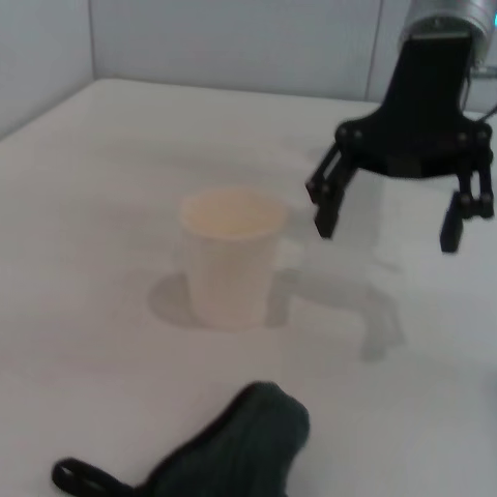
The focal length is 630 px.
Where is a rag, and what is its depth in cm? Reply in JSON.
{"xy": [239, 446], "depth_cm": 31.9}
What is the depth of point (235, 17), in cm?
81.2
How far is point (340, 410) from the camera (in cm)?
36.8
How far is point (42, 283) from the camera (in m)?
0.478
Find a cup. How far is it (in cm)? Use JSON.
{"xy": [234, 260], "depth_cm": 39.4}
